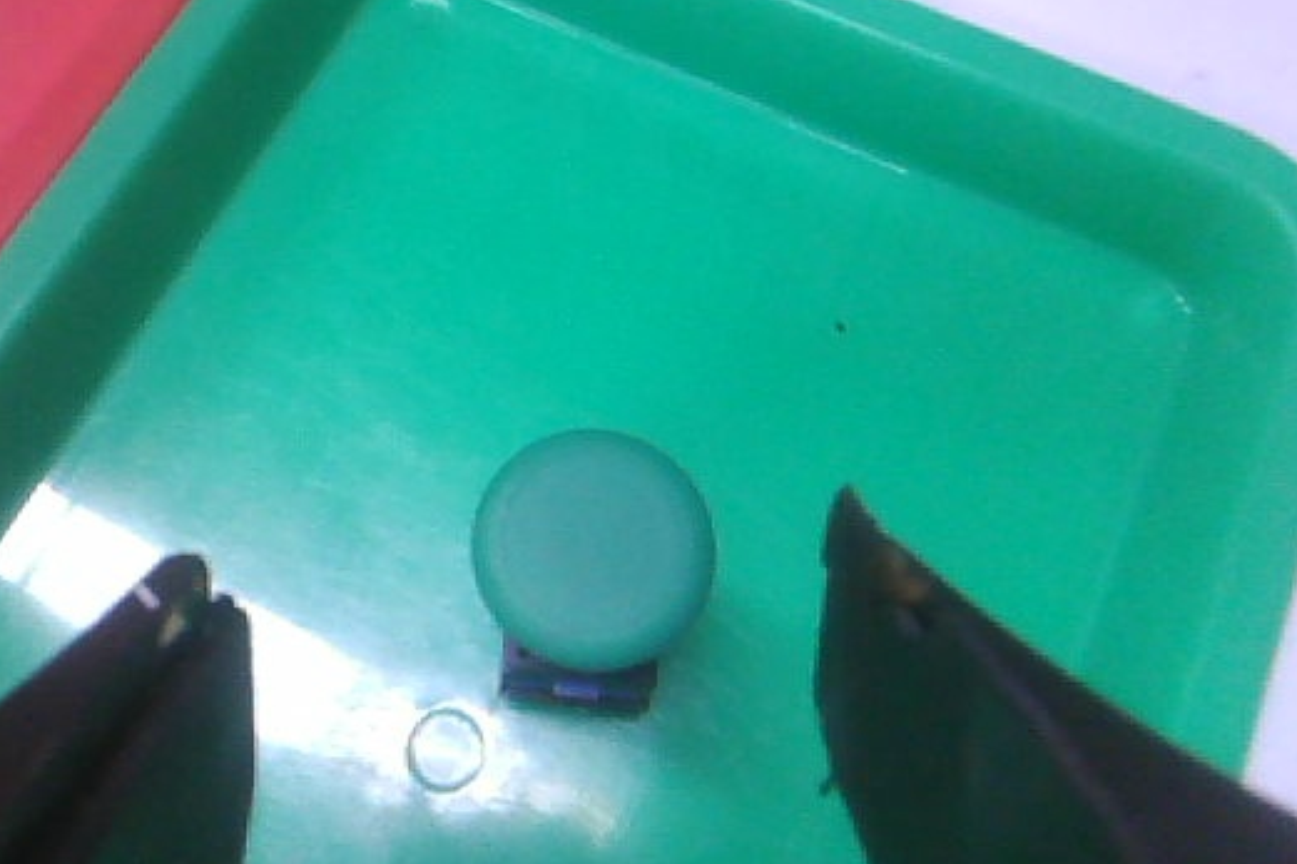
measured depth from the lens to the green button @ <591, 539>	18.9 cm.
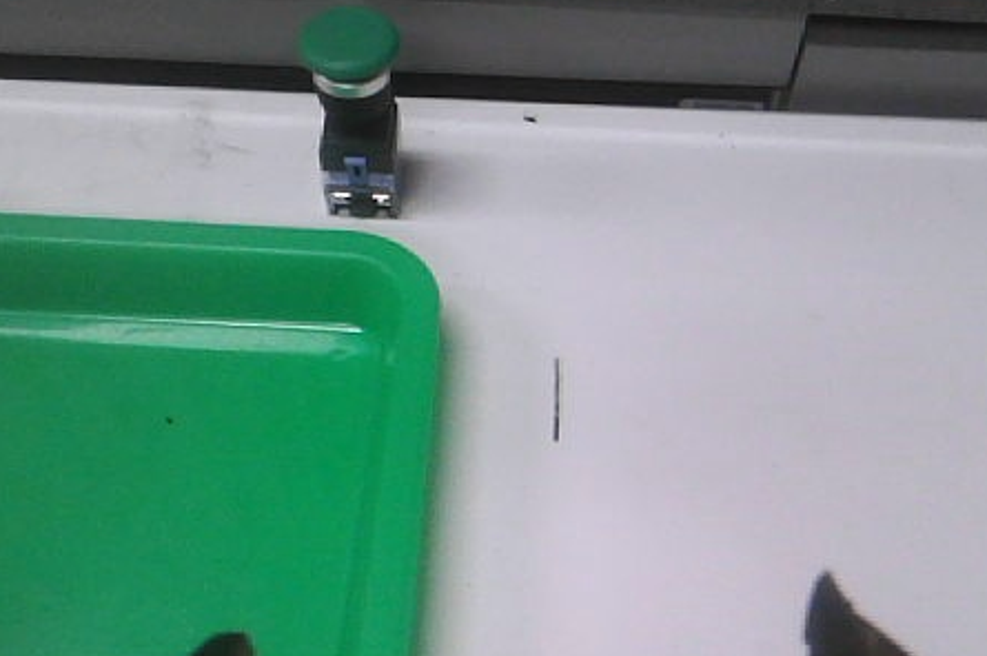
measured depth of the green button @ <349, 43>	39.7 cm.
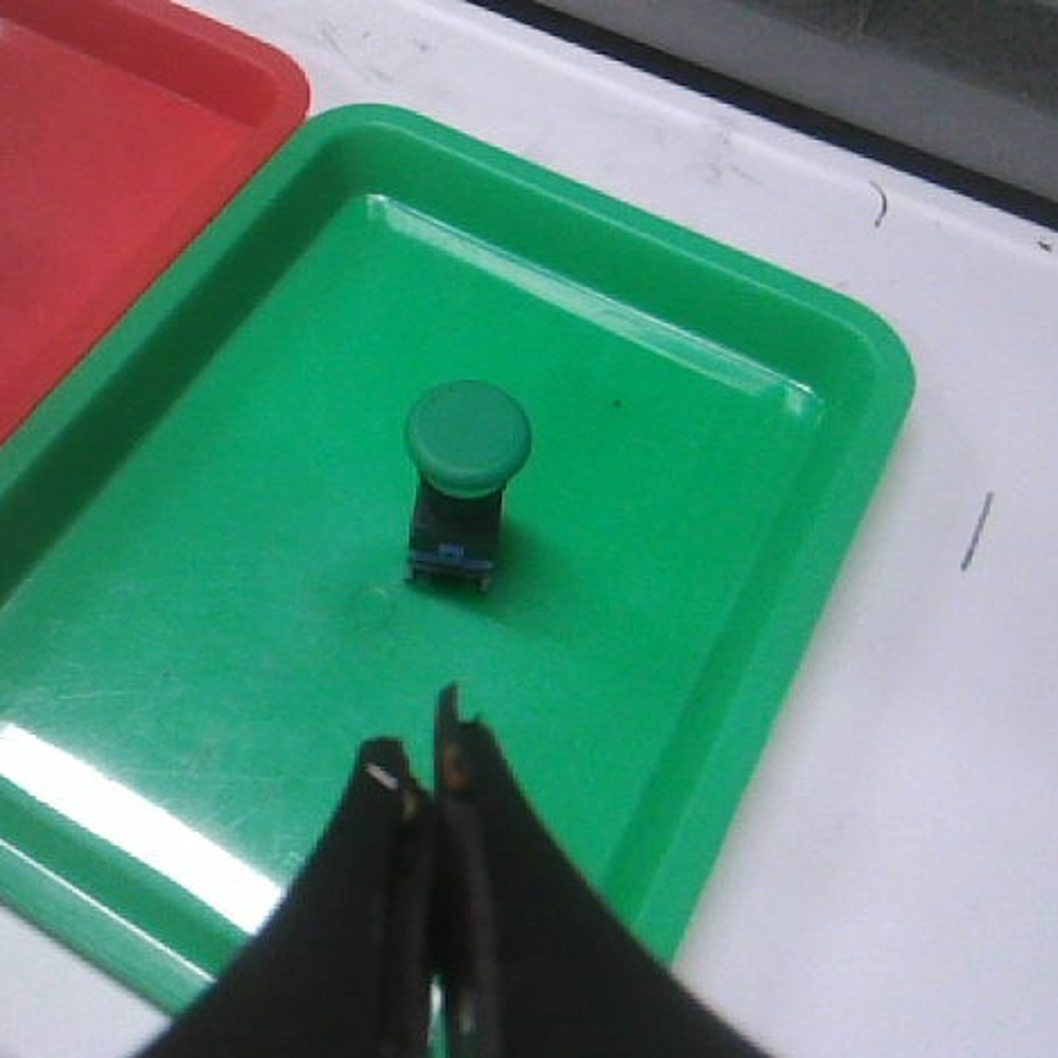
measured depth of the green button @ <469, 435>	32.6 cm.
